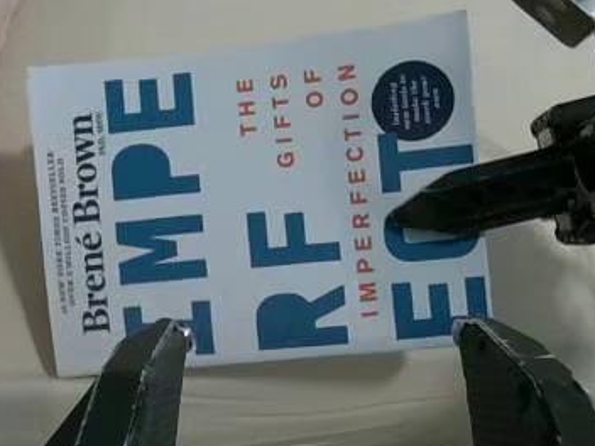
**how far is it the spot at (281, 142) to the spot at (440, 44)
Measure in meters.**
0.075 m

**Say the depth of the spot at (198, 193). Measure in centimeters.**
29.1 cm

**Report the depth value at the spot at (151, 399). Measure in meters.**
0.086 m

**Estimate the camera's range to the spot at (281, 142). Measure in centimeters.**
29.2 cm

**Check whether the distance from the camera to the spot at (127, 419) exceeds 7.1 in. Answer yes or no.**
no

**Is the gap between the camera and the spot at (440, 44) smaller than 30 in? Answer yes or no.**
yes

